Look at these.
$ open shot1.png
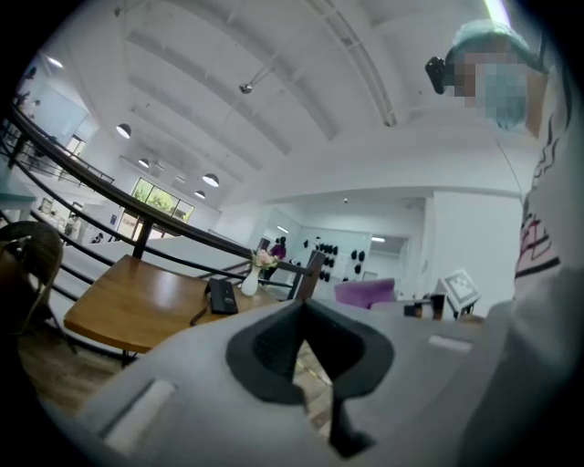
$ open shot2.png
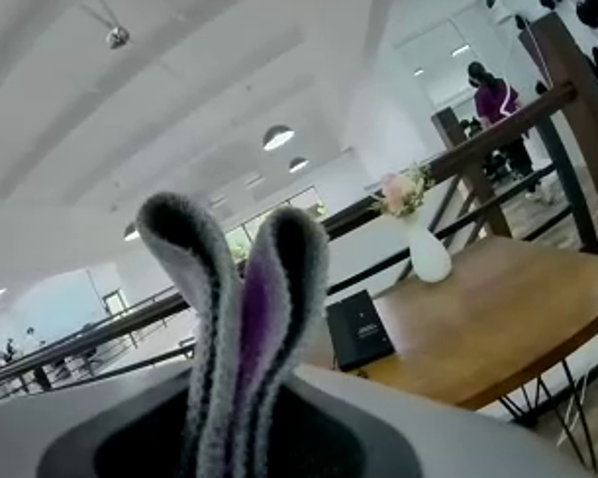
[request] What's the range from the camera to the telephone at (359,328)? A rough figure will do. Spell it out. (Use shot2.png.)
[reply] Eighty-four centimetres.
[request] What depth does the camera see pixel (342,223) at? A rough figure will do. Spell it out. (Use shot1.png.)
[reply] Four hundred sixty-two centimetres.
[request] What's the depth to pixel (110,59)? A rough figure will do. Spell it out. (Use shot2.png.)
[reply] Three hundred six centimetres.
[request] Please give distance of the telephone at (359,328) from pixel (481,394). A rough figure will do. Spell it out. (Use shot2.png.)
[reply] Forty centimetres.
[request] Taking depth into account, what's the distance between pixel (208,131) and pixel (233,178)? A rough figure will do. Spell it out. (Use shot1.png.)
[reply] Two hundred twenty centimetres.
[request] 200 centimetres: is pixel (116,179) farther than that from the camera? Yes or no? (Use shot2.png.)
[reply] Yes.
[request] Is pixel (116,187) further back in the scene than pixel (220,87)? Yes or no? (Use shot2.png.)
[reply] Yes.
